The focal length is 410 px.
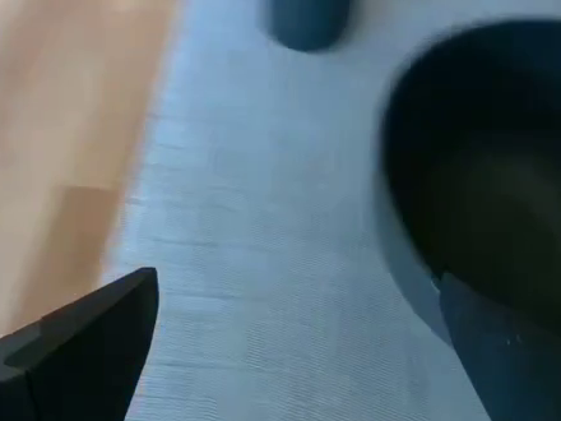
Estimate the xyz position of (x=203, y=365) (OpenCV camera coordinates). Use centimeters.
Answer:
(-3.3, 6.6, 17.2)

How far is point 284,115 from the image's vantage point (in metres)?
0.24

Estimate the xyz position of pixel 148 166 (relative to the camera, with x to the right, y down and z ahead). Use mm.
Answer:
(-70, -23, 219)

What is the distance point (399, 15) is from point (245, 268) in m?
0.21

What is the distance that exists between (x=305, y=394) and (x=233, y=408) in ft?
0.10

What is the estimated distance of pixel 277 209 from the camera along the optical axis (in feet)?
0.69

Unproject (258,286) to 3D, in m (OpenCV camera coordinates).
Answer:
(-0.010, 0.035, 0.190)

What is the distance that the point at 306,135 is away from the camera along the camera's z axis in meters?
0.23

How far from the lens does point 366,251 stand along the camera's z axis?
0.660 feet

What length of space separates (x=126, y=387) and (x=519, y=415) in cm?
7.9

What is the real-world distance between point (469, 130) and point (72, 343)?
0.624 ft

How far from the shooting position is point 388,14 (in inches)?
11.30

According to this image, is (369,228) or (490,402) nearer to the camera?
(490,402)

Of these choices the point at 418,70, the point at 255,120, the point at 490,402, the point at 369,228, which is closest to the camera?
the point at 490,402

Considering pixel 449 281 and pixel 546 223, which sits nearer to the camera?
pixel 449 281

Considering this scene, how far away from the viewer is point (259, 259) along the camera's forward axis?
19.6 centimetres

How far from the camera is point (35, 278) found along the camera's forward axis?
0.19 m

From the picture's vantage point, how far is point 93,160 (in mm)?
219

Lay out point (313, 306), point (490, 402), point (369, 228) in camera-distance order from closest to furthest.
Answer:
point (490, 402) < point (313, 306) < point (369, 228)

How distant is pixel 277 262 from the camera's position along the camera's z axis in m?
0.20

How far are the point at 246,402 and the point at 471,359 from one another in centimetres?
10.2

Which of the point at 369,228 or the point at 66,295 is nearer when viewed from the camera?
the point at 66,295

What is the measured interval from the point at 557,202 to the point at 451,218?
0.05 metres
